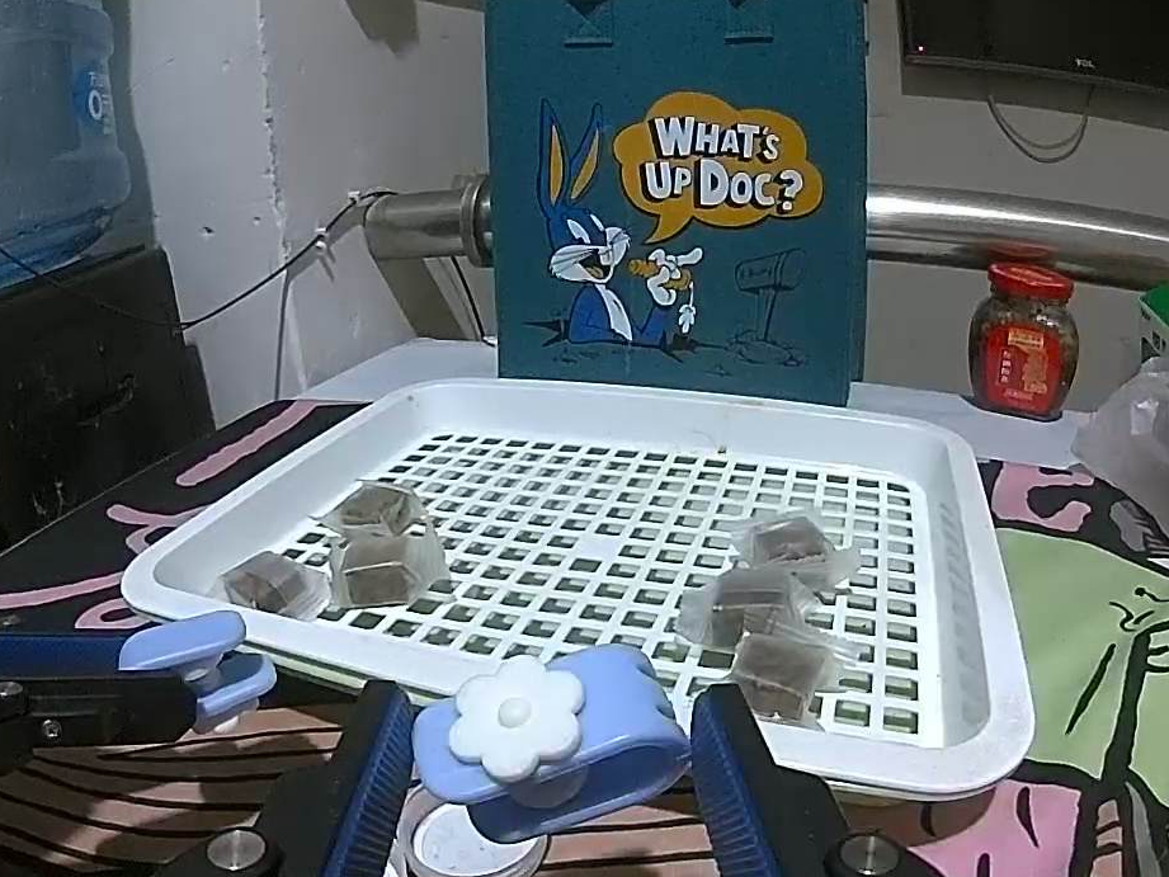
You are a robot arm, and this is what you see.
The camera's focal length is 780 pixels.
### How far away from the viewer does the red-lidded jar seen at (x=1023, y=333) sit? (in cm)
Looks like 44.6 cm.

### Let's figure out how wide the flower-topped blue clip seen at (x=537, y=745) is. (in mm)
Roughly 40 mm.

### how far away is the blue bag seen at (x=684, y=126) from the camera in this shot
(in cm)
I'd say 47.1 cm.

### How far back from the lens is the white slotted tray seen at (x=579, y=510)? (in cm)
Estimated at 35.4 cm.

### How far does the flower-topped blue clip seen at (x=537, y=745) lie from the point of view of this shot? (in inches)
That's 4.4 in.

